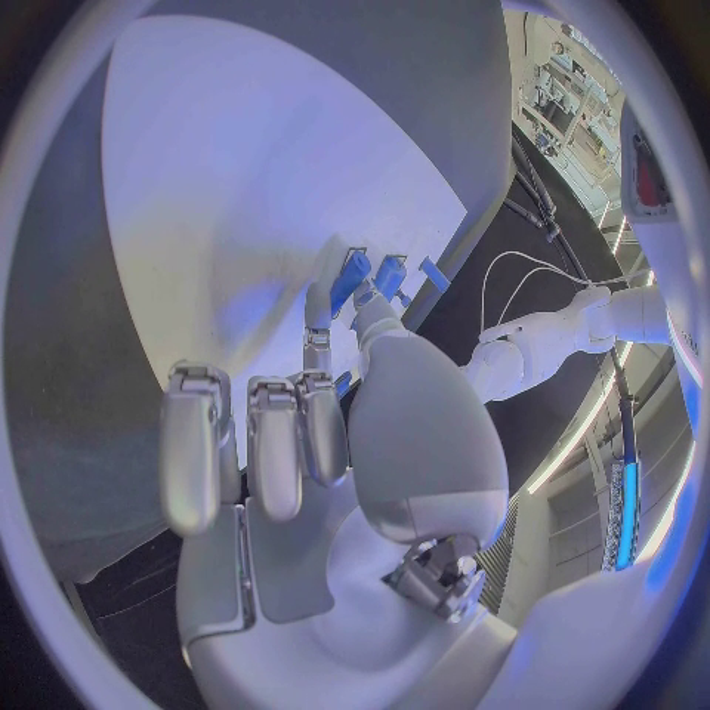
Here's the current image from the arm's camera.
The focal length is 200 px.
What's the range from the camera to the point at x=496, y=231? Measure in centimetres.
Roughly 51.9 cm from the viewpoint.

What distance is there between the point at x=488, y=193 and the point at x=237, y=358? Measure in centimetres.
Somewhere around 46.2 cm.

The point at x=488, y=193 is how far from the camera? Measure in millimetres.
It's roughly 282 mm from the lens.

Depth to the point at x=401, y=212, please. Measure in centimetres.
Looks like 14.4 cm.

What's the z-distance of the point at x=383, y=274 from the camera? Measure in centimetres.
It's roughly 14.5 cm from the lens.

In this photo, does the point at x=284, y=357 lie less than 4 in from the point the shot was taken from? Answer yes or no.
No.

